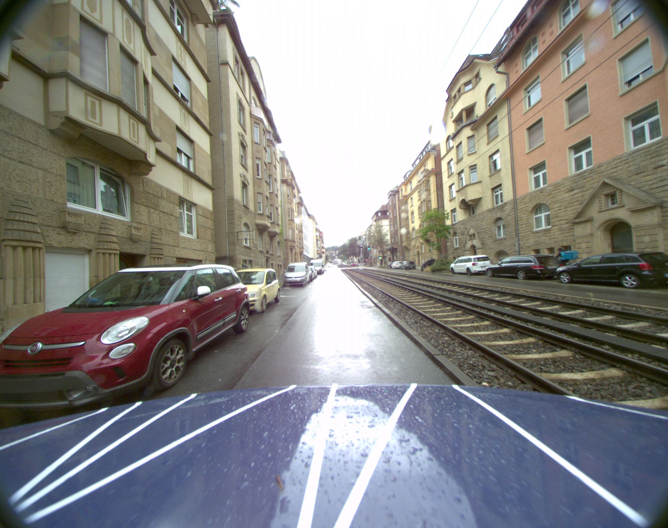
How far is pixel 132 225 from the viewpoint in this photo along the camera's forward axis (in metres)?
8.02

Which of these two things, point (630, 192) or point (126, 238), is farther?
point (630, 192)

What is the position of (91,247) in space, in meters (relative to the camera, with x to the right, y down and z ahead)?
(-6.87, -0.53, 6.62)

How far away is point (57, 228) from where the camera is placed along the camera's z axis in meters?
5.79

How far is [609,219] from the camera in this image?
44.7 feet

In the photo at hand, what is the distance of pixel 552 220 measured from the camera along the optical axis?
17228 millimetres

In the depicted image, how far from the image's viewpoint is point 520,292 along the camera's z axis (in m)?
9.60

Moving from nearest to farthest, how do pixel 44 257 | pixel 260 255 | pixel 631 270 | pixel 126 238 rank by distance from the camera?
pixel 44 257 → pixel 126 238 → pixel 631 270 → pixel 260 255

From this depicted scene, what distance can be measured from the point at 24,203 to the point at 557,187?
25.8 m

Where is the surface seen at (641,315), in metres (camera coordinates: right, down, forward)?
(7.56, 1.22, 5.79)

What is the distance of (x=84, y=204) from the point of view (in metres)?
7.04

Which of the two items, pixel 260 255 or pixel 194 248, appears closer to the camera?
pixel 194 248

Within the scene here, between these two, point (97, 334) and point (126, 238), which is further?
point (126, 238)

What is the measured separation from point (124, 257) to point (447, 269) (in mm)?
26538

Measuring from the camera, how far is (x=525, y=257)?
65.0 ft

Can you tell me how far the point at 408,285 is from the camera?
15.0 m

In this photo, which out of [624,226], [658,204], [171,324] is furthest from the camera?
[624,226]

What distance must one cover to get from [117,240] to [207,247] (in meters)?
5.25

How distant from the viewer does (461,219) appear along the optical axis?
2947cm

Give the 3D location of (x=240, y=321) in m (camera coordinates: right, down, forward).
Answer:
(-2.24, 1.30, 5.55)

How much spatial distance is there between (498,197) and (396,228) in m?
35.5

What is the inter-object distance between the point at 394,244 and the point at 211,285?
2283 inches

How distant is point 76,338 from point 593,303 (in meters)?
11.3
